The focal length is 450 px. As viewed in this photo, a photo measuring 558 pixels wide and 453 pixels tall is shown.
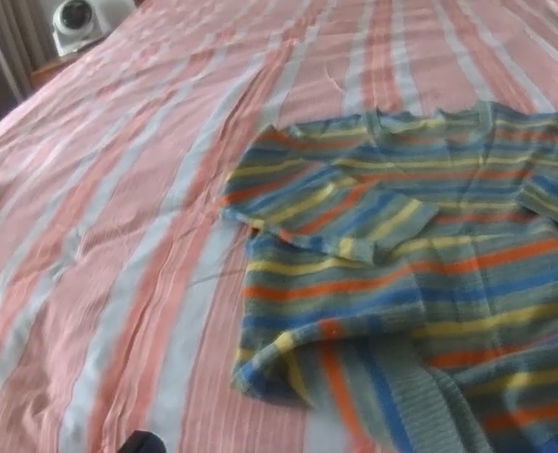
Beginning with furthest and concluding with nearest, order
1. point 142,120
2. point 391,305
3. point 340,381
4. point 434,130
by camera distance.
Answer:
point 142,120, point 434,130, point 391,305, point 340,381

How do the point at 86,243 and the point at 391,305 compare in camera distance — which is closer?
the point at 391,305

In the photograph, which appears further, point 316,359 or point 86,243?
point 86,243

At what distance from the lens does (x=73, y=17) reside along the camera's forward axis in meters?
1.875

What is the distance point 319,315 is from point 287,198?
146 millimetres

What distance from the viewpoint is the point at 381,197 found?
38.8cm

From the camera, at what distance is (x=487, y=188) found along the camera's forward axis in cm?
38.1

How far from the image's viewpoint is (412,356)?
0.251 meters

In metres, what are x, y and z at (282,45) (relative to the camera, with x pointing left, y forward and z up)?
(0.003, 0.835, 0.359)

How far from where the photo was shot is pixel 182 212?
42.8 centimetres

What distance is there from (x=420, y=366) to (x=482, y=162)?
0.256m

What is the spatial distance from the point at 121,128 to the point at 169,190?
0.247 metres

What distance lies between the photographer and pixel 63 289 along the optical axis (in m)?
0.379

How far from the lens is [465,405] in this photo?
215mm

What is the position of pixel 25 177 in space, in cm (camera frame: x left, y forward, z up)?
(39.2, 61.2, 9.1)

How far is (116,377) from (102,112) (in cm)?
57.5

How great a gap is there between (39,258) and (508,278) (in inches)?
17.45

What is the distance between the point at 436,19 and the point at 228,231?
77.6 centimetres

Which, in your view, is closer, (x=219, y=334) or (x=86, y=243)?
(x=219, y=334)

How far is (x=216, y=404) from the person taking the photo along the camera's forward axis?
257 mm

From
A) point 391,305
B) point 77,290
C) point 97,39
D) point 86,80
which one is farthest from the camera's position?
point 97,39

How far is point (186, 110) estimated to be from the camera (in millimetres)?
642

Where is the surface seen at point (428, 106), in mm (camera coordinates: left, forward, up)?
(-179, 525, 155)
